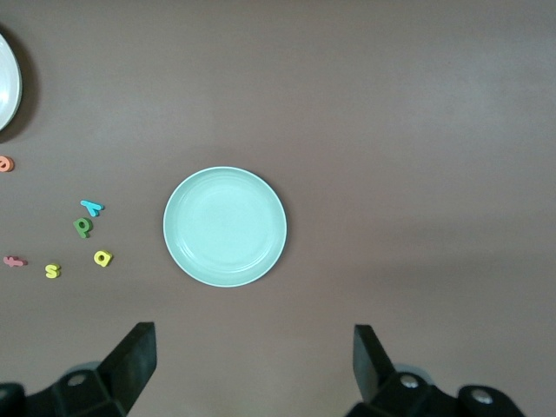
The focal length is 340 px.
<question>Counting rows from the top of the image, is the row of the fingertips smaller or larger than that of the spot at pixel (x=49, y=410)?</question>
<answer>The row number is smaller for the fingertips.</answer>
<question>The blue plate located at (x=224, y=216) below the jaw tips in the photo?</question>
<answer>No.</answer>
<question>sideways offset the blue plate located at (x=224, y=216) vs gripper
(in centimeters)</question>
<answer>7.8 cm left, more or less.</answer>
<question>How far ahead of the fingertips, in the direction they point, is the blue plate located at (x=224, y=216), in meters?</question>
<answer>Approximately 0.401 m.</answer>
